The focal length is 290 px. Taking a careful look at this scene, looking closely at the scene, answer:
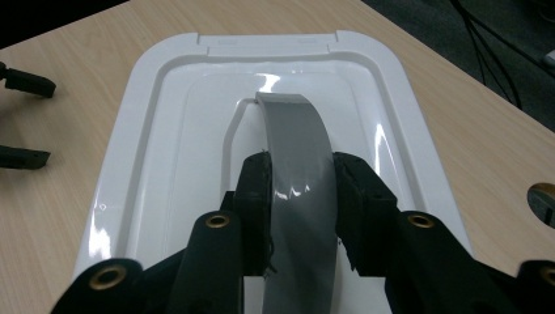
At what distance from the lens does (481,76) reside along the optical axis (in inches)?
48.26

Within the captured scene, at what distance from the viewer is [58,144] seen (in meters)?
0.306

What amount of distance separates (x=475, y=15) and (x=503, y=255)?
5.377 feet

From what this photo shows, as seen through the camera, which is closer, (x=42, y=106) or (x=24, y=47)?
(x=42, y=106)

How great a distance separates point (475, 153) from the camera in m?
0.303

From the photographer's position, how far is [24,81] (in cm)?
30.9

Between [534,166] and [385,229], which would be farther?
[534,166]

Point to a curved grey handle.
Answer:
[295,140]

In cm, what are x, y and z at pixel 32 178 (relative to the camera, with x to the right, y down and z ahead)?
(-24.6, 2.2, 28.4)

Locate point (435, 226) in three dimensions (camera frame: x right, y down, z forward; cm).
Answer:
(3.8, 1.7, 6.8)

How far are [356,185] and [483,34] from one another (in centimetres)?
171.1

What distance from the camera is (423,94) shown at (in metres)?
0.342

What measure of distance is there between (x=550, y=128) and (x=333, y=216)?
1452 mm

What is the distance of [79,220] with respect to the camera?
0.867 feet

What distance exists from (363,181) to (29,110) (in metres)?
0.402

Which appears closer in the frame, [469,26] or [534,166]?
[534,166]

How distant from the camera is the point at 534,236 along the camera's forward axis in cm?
26.1

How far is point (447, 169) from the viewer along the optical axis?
29.3 cm
